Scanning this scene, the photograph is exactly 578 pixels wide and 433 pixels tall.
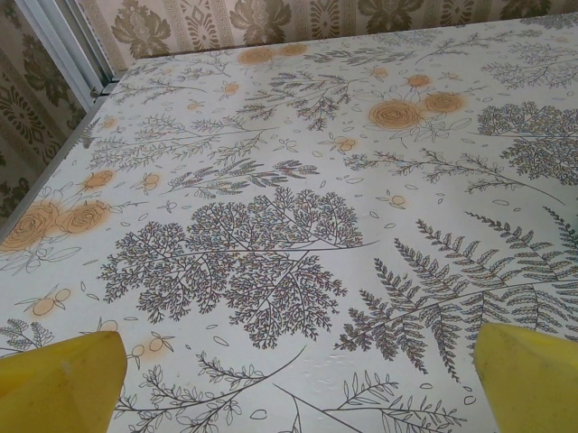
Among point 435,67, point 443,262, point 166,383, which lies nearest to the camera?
point 166,383

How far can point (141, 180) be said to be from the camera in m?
0.265

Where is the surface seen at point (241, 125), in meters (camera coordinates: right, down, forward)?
(-0.042, -0.077, 0.295)

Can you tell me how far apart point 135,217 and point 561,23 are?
1.408 feet

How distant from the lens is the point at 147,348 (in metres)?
0.176

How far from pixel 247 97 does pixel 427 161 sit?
174 mm

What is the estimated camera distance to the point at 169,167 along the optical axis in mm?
271

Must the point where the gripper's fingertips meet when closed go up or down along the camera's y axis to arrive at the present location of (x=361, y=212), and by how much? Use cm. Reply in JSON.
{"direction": "up", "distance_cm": 3.7}

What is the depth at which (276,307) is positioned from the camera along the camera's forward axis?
18.2 centimetres

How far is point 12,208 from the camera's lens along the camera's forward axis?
330 mm

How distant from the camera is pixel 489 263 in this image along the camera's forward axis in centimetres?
18.2

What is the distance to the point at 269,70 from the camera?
0.353m

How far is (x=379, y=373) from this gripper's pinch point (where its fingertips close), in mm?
79

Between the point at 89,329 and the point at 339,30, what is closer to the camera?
the point at 89,329

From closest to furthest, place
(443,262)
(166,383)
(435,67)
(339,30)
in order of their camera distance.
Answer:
(166,383) < (443,262) < (435,67) < (339,30)

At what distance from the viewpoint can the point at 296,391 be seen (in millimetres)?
153

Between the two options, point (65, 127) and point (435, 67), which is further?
point (65, 127)

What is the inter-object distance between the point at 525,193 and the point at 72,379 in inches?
9.28

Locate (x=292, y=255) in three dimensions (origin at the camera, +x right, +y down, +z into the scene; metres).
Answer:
(0.000, 0.022, 0.202)

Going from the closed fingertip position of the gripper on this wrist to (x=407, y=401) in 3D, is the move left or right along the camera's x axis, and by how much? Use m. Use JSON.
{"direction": "right", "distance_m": 0.046}

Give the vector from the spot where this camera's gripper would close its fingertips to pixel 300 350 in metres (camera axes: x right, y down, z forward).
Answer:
(0.002, 0.028, 0.071)

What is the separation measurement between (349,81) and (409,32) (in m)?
0.115

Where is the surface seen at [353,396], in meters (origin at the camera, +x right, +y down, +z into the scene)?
(0.026, 0.077, 0.149)

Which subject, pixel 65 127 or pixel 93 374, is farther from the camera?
pixel 65 127

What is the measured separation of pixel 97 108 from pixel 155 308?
0.292 metres

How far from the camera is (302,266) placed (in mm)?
196

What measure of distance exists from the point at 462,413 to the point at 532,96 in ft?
0.817
